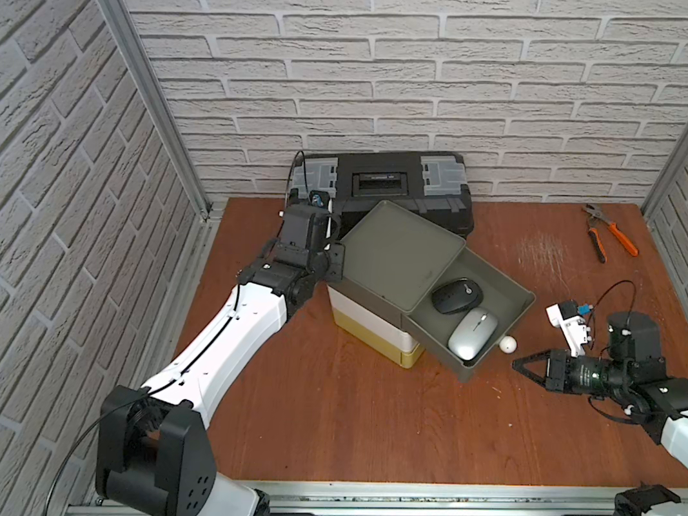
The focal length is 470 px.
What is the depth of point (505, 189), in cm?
122.7
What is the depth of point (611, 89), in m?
1.01
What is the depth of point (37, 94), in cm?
69.3
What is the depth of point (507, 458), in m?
0.84
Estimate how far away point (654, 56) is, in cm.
94.9
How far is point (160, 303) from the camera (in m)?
1.08
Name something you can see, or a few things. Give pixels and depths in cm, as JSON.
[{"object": "orange handled pliers", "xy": [593, 225], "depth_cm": 119.7}]
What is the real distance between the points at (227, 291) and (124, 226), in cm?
25.3
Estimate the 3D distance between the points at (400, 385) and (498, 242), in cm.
45.1
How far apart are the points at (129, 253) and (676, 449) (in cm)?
98.5
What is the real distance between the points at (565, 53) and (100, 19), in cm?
88.7
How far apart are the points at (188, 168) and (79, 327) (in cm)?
48.7
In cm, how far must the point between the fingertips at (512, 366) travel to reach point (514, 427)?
16.4
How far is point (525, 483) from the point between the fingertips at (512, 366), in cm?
21.6
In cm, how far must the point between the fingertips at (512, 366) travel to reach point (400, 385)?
24.7
